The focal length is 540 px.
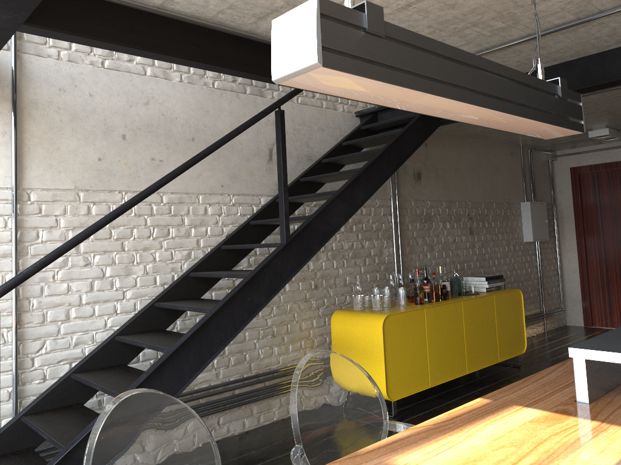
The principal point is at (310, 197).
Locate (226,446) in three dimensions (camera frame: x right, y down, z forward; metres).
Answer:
(-0.56, 1.67, 3.61)

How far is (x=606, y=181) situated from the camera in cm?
728

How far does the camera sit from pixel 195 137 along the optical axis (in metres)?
3.82

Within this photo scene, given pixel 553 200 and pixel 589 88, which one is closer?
pixel 589 88

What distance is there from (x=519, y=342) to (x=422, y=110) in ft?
15.8

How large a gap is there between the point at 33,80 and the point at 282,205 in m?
1.63

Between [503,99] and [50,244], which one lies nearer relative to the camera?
[503,99]

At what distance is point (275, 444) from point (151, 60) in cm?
273

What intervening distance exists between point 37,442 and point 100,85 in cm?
207

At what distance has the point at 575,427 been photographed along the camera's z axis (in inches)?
64.9

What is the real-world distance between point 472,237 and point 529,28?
3482 millimetres

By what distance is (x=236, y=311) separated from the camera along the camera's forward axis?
2.83 meters

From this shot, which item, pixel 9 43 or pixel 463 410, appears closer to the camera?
pixel 463 410

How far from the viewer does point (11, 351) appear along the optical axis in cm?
292

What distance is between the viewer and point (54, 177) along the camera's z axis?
3153mm

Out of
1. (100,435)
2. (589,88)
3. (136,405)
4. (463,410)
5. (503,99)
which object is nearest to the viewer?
(503,99)

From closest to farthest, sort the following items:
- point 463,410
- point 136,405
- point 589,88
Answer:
point 136,405, point 463,410, point 589,88

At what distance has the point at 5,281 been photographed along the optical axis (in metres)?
2.94

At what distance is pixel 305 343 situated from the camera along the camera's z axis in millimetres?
4322

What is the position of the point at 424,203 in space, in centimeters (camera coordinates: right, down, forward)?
(118, 6, 558)

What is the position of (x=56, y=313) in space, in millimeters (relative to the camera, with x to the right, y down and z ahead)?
(-1465, 671, 3091)

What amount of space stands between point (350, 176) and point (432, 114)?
271cm

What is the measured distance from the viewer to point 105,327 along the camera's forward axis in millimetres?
3278
